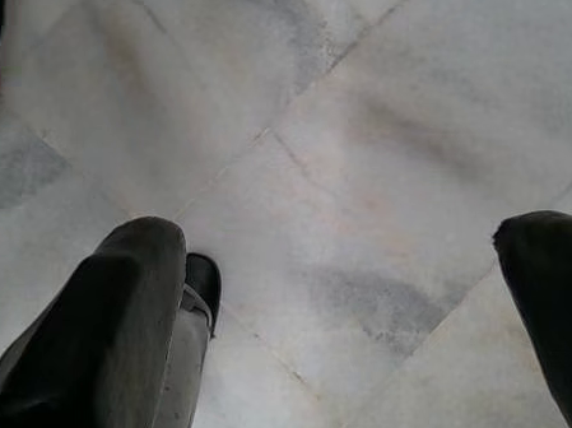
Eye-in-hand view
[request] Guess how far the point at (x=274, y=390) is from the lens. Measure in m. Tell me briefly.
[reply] Maybe 0.635 m.
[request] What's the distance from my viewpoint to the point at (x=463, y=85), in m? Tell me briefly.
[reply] Roughly 0.657 m from the viewpoint.
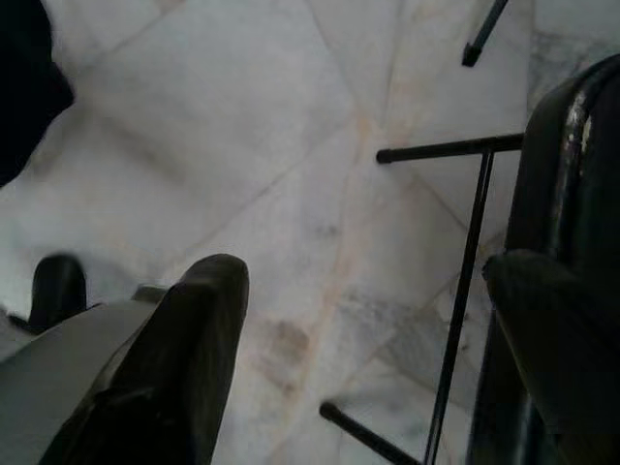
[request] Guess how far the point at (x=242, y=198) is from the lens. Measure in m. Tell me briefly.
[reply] Maybe 0.628 m.
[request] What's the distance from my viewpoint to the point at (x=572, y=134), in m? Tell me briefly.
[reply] Roughly 0.239 m from the viewpoint.
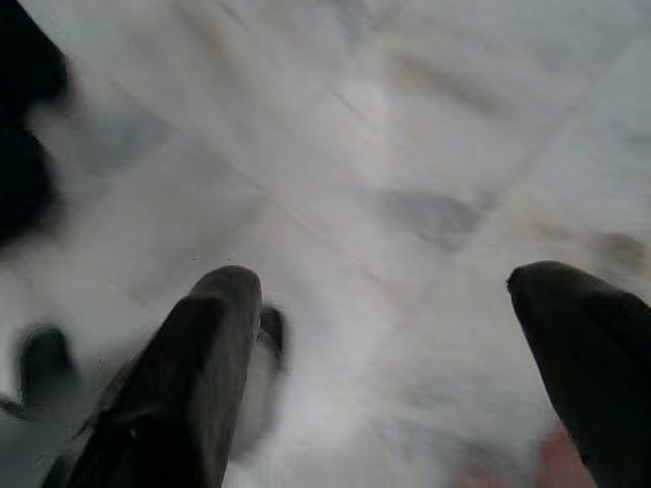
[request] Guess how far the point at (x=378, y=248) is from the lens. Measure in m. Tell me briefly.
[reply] Maybe 0.639 m.
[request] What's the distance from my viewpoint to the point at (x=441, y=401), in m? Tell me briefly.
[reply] Roughly 0.627 m from the viewpoint.
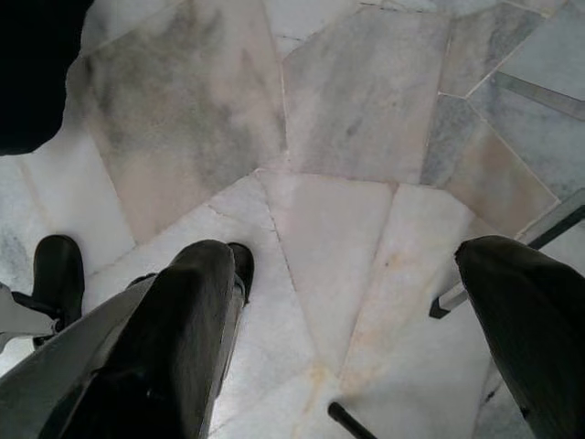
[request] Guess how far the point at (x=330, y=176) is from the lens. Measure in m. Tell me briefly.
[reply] Maybe 0.629 m.
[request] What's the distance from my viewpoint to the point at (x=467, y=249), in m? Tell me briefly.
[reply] Roughly 0.098 m from the viewpoint.
